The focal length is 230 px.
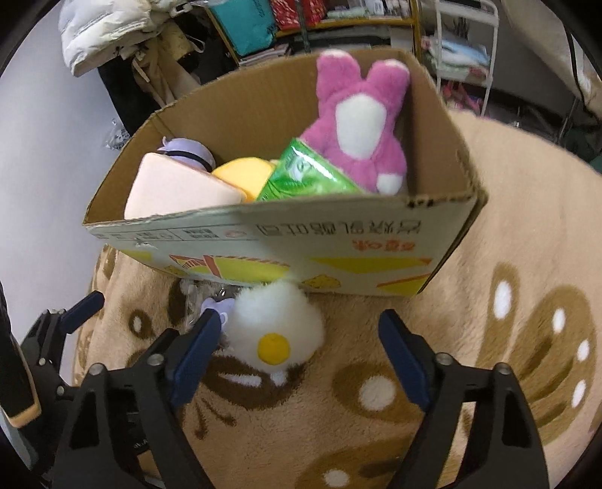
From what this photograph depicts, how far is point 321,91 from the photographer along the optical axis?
13.1 centimetres

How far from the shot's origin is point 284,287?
13.3 cm

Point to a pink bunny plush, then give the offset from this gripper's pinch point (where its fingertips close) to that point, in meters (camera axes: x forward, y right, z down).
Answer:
[357, 124], offset (-0.002, 0.035, -0.115)

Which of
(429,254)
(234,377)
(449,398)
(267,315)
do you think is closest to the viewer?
(449,398)

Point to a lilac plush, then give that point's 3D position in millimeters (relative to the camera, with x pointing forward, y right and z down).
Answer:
(188, 148), at (190, -108, -98)

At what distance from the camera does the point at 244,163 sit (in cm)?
17.7

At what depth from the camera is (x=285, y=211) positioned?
0.070 m

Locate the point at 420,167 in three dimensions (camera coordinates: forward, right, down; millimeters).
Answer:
(122, 73, -50)

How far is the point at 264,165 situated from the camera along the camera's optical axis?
0.172m

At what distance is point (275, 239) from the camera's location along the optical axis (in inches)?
3.48

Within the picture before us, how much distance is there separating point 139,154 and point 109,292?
0.220m

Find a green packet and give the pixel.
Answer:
[304, 173]

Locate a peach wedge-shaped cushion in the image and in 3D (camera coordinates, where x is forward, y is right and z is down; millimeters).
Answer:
(180,192), at (123, -71, -35)

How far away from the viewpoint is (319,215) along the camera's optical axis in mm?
70

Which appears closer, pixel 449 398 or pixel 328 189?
pixel 449 398

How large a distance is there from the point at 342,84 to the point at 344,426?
236 mm

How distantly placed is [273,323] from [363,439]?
0.380 ft

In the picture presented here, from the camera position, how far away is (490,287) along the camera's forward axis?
13.2cm

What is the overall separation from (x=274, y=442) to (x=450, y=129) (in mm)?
224

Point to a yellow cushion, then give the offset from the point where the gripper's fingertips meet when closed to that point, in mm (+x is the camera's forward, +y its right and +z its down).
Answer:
(244, 175), offset (42, -44, -95)

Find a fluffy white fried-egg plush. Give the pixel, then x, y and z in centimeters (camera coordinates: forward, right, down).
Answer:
(274,331), at (11.4, -1.3, 4.2)

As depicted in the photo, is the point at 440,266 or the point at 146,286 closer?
the point at 440,266

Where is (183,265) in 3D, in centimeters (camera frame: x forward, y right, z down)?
(15.2, -8.4, 1.1)
